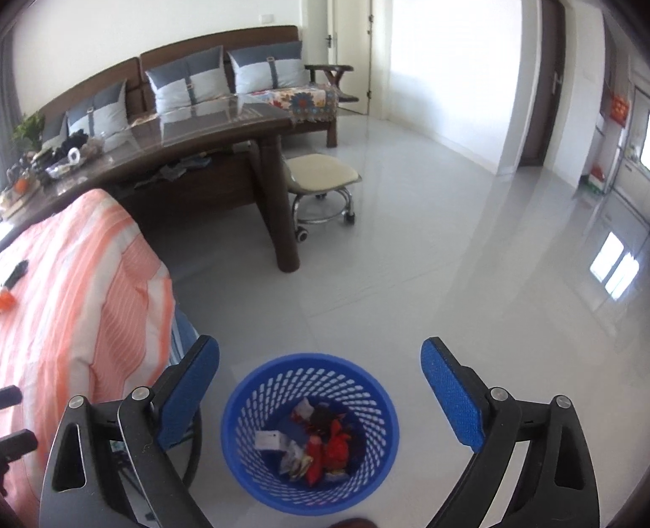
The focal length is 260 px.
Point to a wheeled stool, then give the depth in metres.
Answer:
(321, 186), 0.833 metres

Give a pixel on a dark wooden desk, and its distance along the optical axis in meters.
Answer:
(202, 141), 0.487 meters

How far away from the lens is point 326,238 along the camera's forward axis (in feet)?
3.228

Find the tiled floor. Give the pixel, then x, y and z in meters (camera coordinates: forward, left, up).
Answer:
(468, 262), at (0.917, -0.567, 0.009)

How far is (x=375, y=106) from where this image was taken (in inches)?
96.48

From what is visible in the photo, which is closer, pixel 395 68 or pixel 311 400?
pixel 311 400

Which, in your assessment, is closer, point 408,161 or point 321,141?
point 408,161

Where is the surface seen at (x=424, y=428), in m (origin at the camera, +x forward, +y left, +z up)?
(0.508, -0.246, -0.398)

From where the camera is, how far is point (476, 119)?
1.521 meters

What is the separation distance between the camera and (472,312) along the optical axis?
75.2 cm

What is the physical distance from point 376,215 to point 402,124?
5.842 feet

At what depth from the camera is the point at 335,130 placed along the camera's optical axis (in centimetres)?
161.8

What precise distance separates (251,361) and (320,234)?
55.3 centimetres

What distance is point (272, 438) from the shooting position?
15.54 inches

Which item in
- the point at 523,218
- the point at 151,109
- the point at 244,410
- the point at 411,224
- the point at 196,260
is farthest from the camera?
the point at 151,109

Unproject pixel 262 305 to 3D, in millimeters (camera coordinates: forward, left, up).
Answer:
(759, 186, -123)

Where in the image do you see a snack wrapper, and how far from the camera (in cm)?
(293, 462), 41.0 cm

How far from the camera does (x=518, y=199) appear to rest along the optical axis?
1344 millimetres

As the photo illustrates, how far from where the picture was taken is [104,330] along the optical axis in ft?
0.612

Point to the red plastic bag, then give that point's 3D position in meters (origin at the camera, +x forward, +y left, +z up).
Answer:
[338,447], at (0.424, -0.029, -0.364)

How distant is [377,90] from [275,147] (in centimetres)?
242.0

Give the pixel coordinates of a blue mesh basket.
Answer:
(236,435)

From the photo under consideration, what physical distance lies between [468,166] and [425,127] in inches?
26.71
